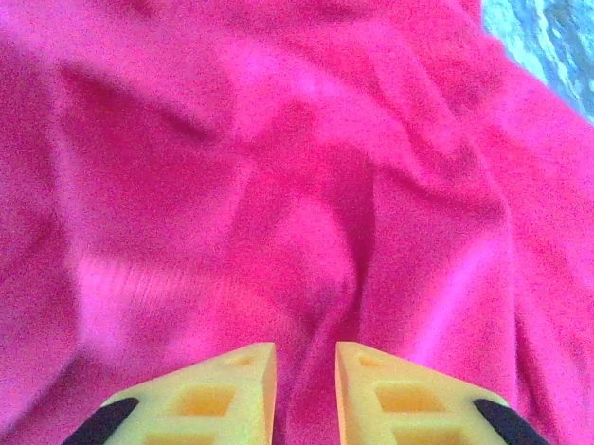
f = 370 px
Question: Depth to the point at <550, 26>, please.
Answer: around 16.6 cm

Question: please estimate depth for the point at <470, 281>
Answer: around 13.4 cm

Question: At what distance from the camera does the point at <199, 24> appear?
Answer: around 12.2 cm

